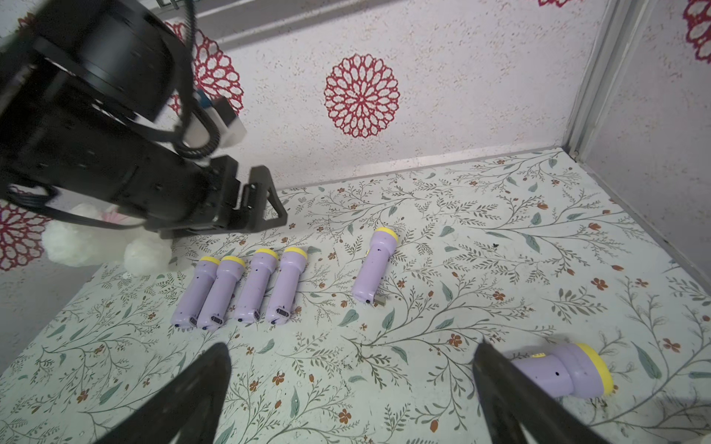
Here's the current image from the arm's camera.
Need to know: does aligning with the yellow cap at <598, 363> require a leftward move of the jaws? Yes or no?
No
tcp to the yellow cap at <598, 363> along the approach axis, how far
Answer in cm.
9.8
